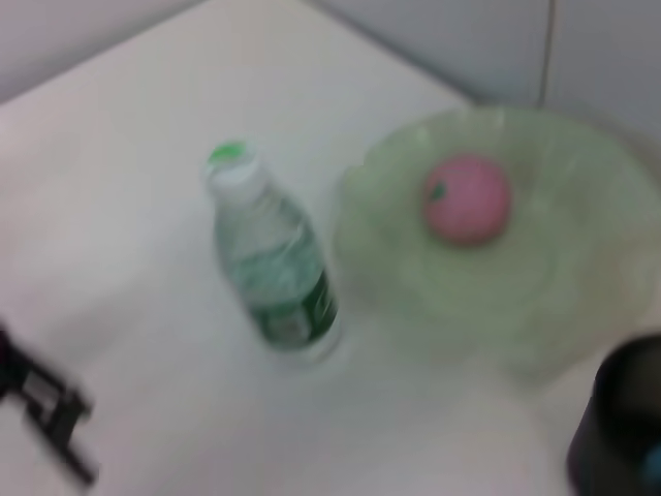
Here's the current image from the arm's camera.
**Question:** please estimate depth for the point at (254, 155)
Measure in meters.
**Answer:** about 0.309 m

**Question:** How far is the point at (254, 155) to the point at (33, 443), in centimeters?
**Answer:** about 27.2 cm

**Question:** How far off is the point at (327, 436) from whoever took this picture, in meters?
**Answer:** about 0.399 m

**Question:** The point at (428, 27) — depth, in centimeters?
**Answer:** about 57.4 cm

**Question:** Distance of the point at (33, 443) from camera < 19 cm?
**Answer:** nope

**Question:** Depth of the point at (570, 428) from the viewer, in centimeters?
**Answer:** about 37.9 cm

